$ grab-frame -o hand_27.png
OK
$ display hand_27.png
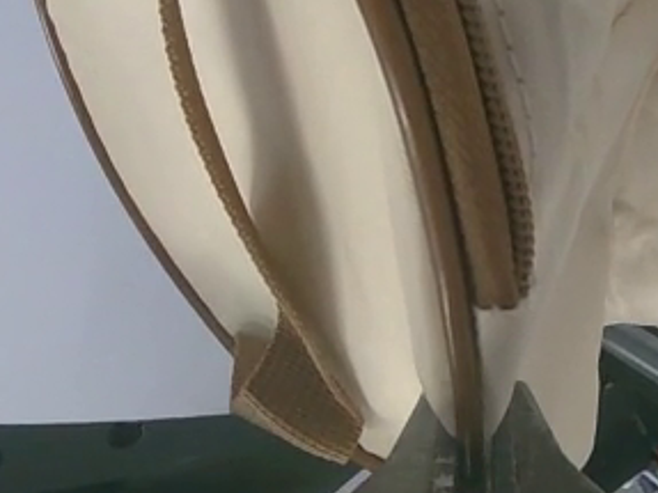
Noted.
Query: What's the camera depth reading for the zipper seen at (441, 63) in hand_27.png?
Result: 0.101 m
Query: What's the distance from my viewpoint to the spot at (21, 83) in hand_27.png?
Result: 0.666 m
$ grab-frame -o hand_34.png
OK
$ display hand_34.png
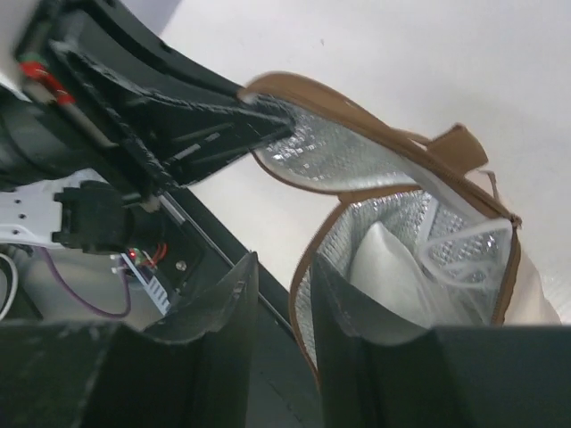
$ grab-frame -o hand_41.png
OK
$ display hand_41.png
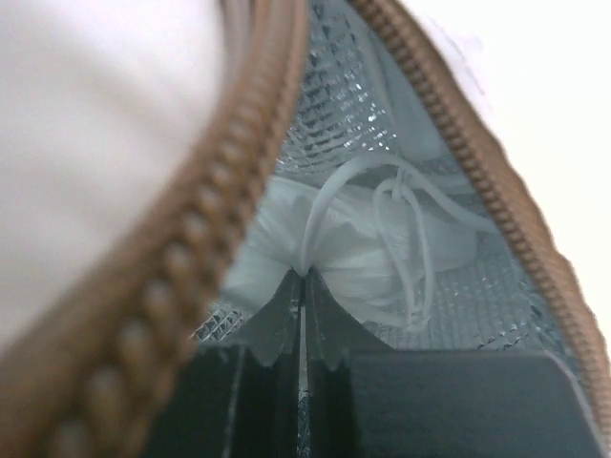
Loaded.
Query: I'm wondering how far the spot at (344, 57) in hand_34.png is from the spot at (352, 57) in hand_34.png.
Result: 0.011 m
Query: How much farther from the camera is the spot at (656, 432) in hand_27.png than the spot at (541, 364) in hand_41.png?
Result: 0.462 m
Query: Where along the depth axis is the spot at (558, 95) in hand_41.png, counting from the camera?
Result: 0.208 m
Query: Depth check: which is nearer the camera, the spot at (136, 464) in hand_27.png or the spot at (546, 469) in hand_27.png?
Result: The spot at (546, 469) in hand_27.png
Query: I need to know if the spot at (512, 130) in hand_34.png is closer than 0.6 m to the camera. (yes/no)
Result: Yes
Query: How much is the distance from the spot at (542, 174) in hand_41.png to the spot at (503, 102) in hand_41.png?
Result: 0.049 m
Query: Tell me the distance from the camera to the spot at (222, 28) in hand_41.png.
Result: 0.210 m
